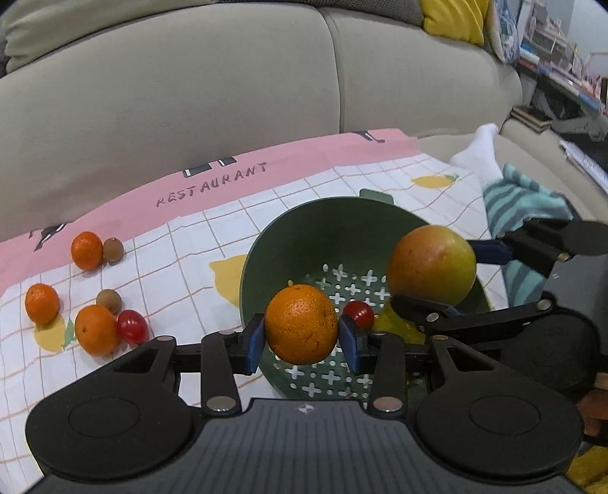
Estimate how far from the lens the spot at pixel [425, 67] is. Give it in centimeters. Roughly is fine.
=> 53
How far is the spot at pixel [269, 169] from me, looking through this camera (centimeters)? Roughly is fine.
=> 40
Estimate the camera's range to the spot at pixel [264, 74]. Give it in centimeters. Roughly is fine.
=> 40
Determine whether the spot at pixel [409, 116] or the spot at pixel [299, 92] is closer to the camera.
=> spot at pixel [299, 92]
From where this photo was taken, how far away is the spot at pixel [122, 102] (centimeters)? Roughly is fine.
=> 31
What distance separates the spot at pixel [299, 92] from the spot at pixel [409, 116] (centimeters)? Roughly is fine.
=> 28
